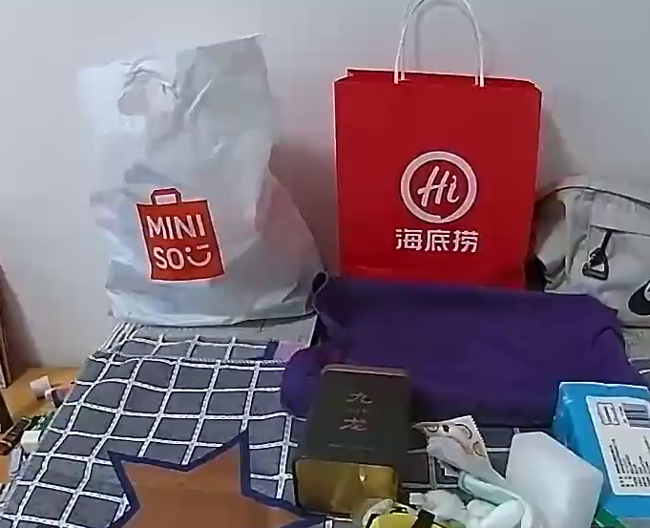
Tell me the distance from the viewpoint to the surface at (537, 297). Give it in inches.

26.6 in

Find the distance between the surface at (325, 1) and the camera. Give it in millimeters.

688 mm

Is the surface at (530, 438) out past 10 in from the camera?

yep

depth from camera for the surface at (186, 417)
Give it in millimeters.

539 mm

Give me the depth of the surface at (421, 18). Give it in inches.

27.2 in

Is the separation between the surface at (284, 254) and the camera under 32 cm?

nope

